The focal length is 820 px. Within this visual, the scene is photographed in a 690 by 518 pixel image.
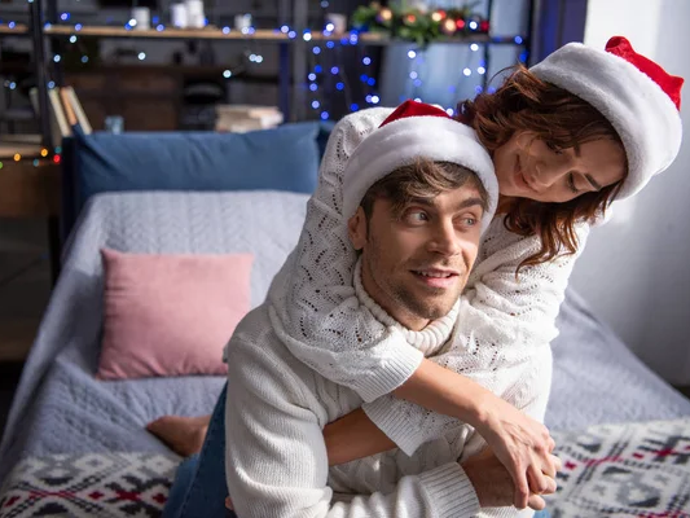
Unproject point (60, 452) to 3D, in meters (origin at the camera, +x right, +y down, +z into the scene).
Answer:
(-0.59, 0.40, 1.70)

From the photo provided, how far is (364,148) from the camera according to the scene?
3.39 ft

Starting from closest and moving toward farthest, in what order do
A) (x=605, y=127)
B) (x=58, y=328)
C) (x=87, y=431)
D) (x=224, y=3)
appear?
1. (x=605, y=127)
2. (x=87, y=431)
3. (x=58, y=328)
4. (x=224, y=3)

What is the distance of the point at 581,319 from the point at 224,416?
1.47 m

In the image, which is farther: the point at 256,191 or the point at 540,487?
the point at 256,191

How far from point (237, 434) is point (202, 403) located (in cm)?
91

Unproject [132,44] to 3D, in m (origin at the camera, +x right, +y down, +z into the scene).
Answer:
(-1.22, -1.23, 4.68)

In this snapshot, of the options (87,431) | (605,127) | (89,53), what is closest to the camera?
(605,127)

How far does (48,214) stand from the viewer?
2.82 meters

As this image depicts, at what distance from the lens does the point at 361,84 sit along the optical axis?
4.43 m

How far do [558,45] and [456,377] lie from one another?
2.07 metres

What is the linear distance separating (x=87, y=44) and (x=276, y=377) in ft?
11.1

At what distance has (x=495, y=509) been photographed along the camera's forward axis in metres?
1.14

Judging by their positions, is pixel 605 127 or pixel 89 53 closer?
pixel 605 127

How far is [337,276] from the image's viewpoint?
110 cm

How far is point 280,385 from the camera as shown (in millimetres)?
1060

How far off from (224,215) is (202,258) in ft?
0.81

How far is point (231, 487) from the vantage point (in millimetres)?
1061

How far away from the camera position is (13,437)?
72.0 inches

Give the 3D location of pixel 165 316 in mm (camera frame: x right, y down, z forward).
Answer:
(-459, 147, 2081)

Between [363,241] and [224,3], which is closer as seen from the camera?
[363,241]

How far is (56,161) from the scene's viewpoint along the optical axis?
110 inches

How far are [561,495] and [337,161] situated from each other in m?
0.88
